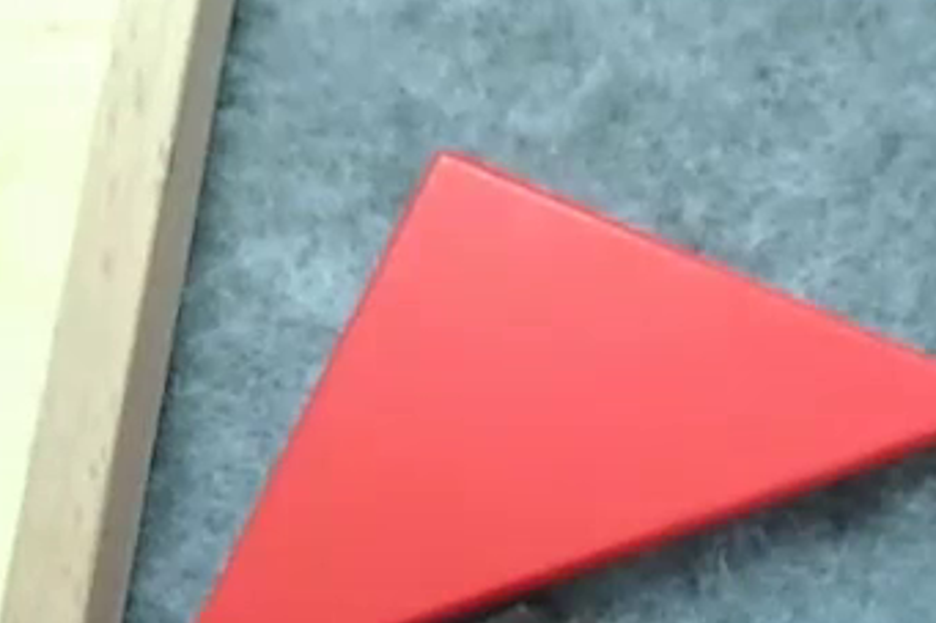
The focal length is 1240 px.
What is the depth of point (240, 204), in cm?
14.4
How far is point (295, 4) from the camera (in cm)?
14.6
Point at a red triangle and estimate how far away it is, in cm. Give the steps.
Location: (542, 415)
Edge pixels: (442, 154), (592, 569)
Apparent span = sqrt((592 - 442)**2 + (569 - 154)**2) = 441 px
True span ~ 4.7 cm
Depth = focal length * true span / apparent span = 1240 * 4.7 / 441 = 13.2 cm
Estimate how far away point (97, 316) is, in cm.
13.5
